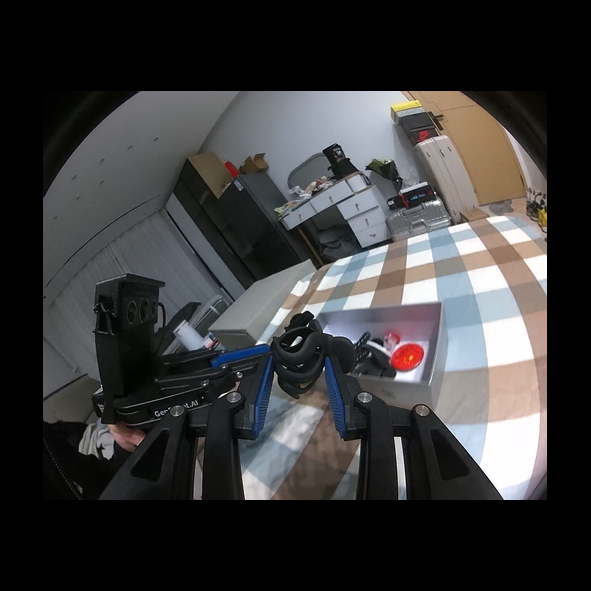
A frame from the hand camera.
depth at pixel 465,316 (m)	0.185
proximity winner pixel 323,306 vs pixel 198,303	pixel 323,306
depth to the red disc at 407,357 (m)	0.199
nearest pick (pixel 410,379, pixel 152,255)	pixel 410,379
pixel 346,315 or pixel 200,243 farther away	pixel 200,243
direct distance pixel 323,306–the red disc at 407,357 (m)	0.268
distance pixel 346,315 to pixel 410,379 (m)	0.123
